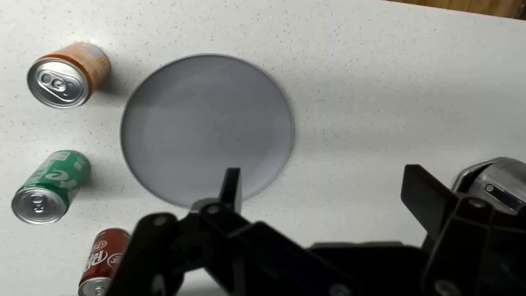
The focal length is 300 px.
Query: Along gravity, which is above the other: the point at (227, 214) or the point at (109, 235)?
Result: Of the point at (227, 214) and the point at (109, 235), the point at (227, 214) is higher.
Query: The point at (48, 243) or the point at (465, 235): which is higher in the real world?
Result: The one that's higher is the point at (465, 235).
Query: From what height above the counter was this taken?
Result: The camera is 17.5 in above the counter.
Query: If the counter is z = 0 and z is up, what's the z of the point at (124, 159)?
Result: Measured up from the counter, the point at (124, 159) is at 0.7 in.
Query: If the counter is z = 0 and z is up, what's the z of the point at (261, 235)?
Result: The point at (261, 235) is 14.8 in above the counter.
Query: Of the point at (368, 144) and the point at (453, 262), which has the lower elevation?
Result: Of the point at (368, 144) and the point at (453, 262), the point at (368, 144) is lower.
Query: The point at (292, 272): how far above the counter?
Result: Relative to the counter, the height of the point at (292, 272) is 15.5 in.
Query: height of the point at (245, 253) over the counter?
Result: Relative to the counter, the height of the point at (245, 253) is 14.9 in.
